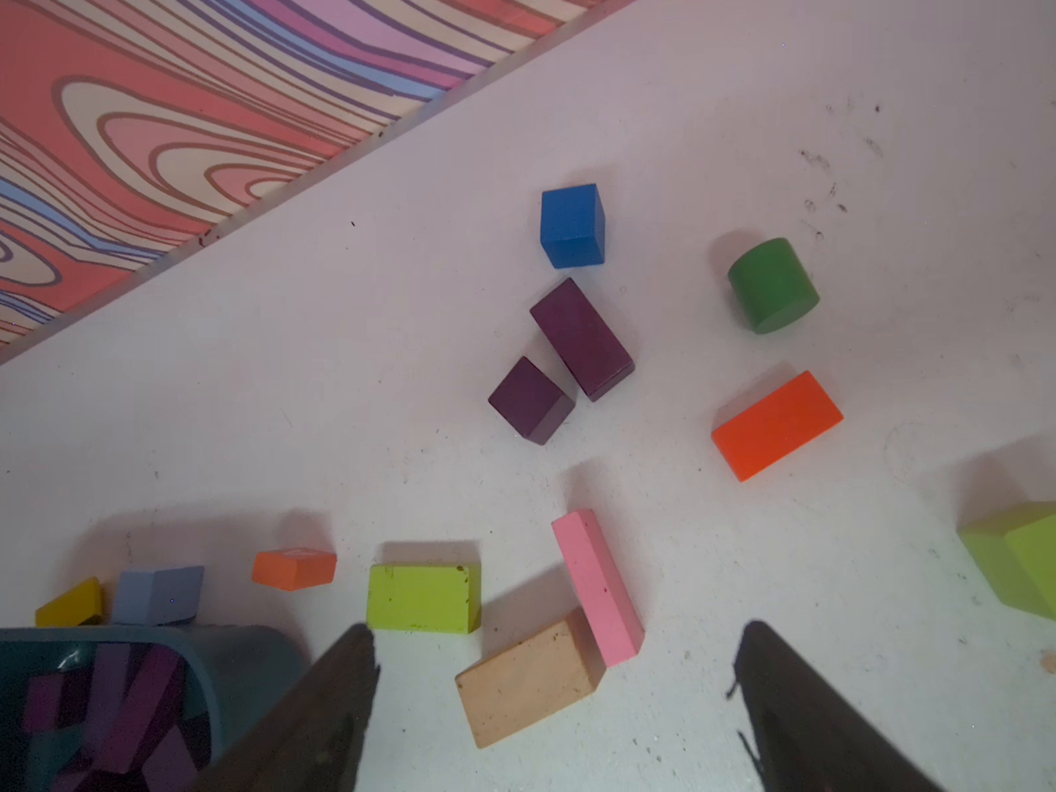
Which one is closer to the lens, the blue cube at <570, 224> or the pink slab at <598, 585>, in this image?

The pink slab.

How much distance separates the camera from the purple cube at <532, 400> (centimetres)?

22.4cm.

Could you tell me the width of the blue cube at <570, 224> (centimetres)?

3.5cm.

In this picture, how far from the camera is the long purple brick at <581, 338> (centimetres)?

23.7cm.

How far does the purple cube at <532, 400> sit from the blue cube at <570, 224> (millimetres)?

92mm.

